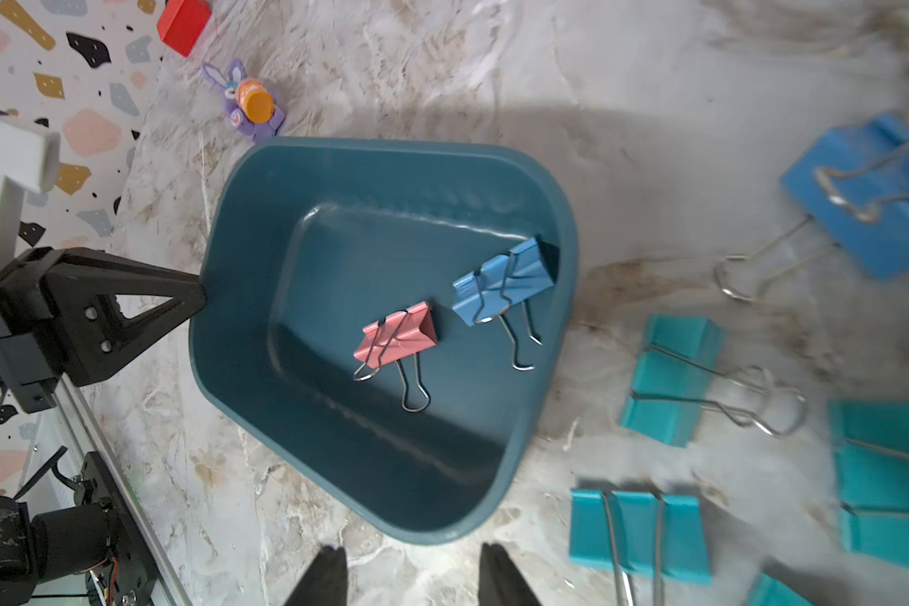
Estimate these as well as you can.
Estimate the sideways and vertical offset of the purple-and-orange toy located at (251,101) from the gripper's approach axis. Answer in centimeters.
Left by 13.5 centimeters, then up by 11.1 centimeters.
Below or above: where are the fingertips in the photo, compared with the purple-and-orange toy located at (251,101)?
Below.
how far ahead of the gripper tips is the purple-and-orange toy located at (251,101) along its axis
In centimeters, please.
30.1 centimeters.
